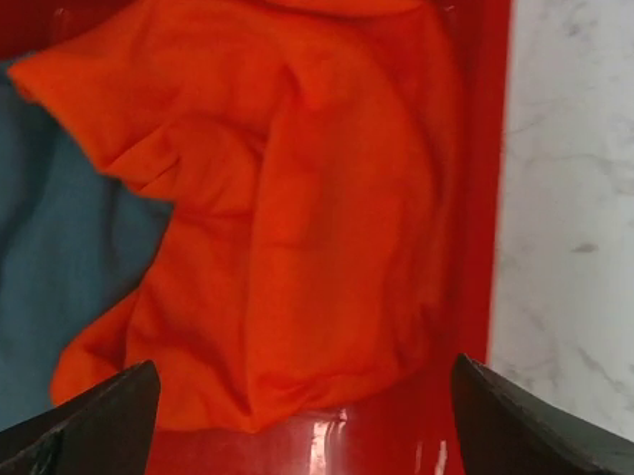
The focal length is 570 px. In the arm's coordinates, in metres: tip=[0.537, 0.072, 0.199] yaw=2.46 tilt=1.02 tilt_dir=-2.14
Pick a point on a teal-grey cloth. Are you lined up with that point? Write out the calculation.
Teal-grey cloth: pixel (2, 244)
Where the gripper would land if lowered straight down: (357, 376)
Gap right in the picture: about -0.169 m
Gap up in the picture: about 0.065 m
Picture right, in the arm's axes = (cos(yaw), sin(yaw)) = (cos(2.46), sin(2.46)) = (-0.777, 0.630)
Picture up, in the arm's axes = (-sin(yaw), cos(yaw)) = (-0.630, -0.777)
Move = gap right * picture right + gap up * picture up = -0.169 * (-0.777, 0.630) + 0.065 * (-0.630, -0.777) = (0.090, -0.157) m
New position = tip + move = (0.537, 0.072) + (0.090, -0.157) = (0.627, -0.085) m
Distance to move = sqrt(0.090^2 + (-0.157)^2) = 0.181 m
Lined up (within 0.02 m)? 0.181 >= 0.02, so no
